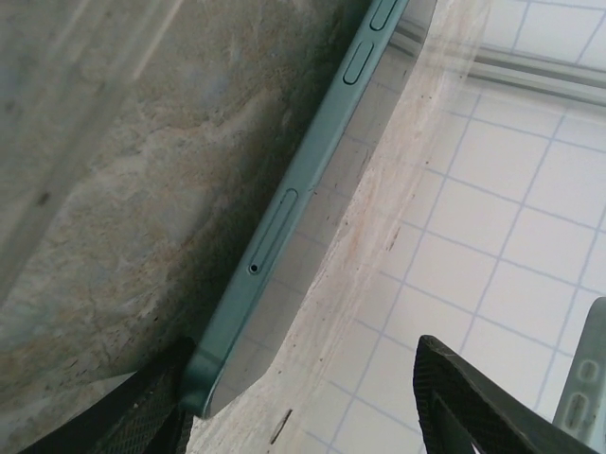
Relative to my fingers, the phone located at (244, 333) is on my left.
